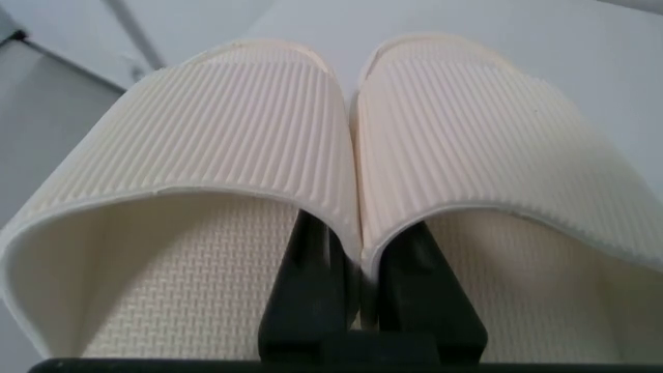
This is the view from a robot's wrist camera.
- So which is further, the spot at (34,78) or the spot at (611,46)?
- the spot at (34,78)
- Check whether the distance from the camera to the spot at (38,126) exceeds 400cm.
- nope
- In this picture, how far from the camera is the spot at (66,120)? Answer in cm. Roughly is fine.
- 146cm
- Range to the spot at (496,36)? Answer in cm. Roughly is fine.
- 31cm
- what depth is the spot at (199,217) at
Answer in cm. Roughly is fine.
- 13cm
